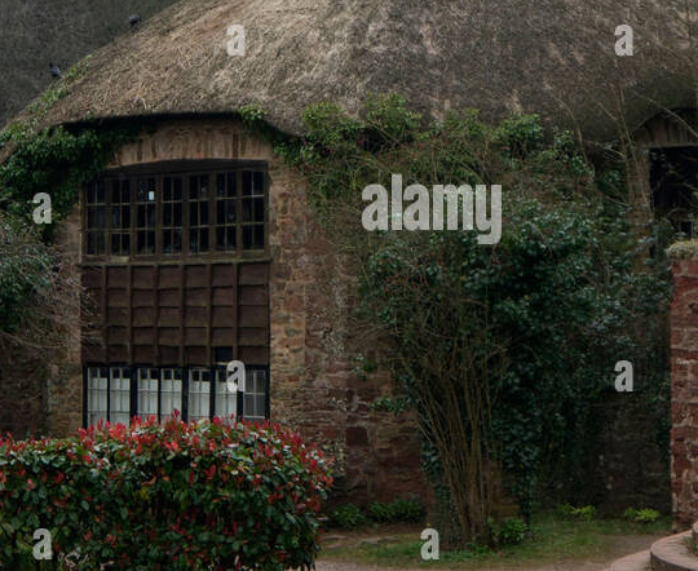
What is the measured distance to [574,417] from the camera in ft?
55.1

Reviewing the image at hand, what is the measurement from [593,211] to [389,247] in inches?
98.7

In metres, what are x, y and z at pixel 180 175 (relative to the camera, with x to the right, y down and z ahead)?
(-2.07, -1.36, 19.02)

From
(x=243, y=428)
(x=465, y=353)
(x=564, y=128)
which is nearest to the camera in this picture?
(x=243, y=428)

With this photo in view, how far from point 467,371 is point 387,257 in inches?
55.5

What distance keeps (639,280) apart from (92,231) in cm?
730

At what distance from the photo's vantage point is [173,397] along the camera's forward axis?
752 inches

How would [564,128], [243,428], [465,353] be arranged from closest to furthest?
[243,428], [465,353], [564,128]

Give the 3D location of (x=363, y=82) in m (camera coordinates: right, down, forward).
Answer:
(0.17, -2.31, 17.42)

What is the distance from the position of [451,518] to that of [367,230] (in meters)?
3.05

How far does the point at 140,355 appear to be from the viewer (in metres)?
19.4

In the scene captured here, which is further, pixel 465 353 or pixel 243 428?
pixel 465 353

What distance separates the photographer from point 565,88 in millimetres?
18130

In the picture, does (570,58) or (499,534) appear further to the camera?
(570,58)

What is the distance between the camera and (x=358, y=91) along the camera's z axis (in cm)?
1733

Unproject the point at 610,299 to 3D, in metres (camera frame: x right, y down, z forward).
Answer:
(2.80, 0.14, 16.30)

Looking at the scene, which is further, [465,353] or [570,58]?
[570,58]

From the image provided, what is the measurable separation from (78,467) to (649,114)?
9.87 metres

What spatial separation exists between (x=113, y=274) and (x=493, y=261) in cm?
660

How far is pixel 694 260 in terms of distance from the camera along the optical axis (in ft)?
47.7

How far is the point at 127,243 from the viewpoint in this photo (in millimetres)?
19645

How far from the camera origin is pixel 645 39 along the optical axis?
63.5 feet

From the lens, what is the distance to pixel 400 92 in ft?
57.0
